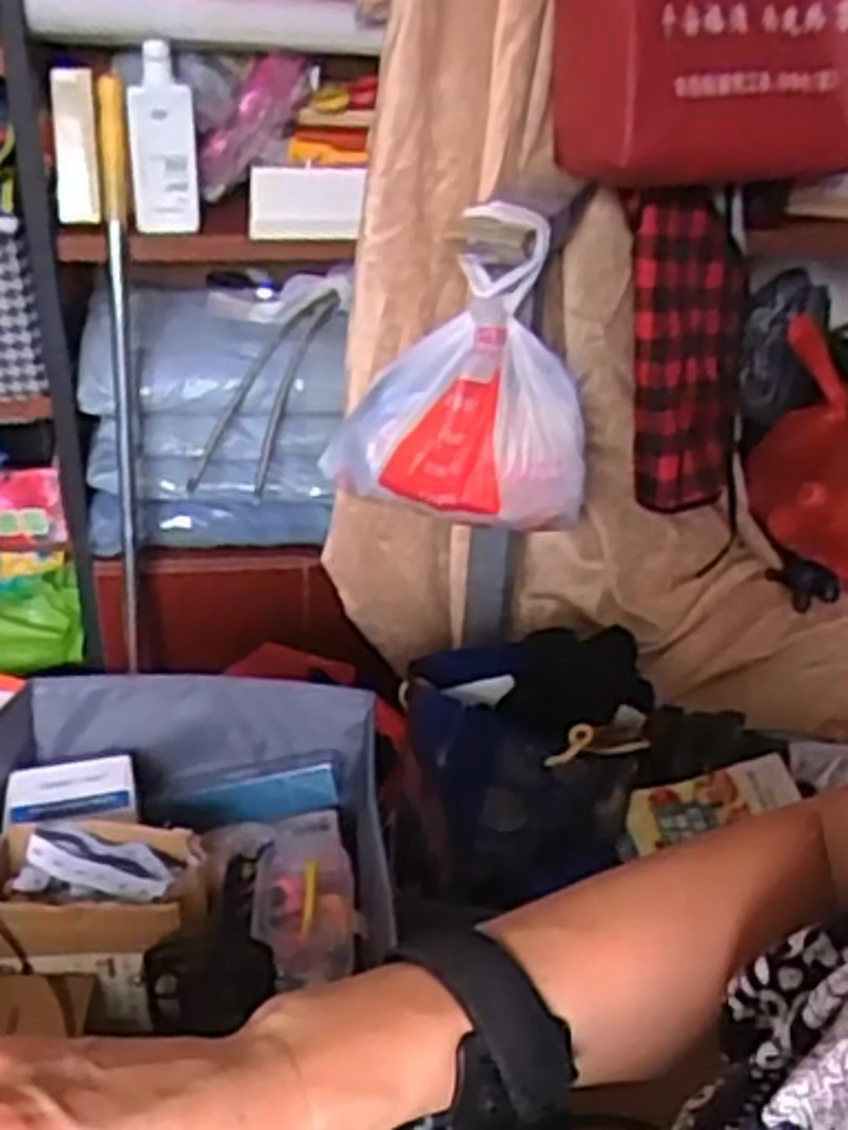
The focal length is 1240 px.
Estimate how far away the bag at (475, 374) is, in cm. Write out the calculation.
Opposite edges: (487, 201), (487, 527)
Actual size ≈ 32.9 cm
Size in the image = 527 - 201 = 326 px
Distance from the camera = focal length * actual size / size in the image = 1240 * 32.9 / 326 = 125.1 cm
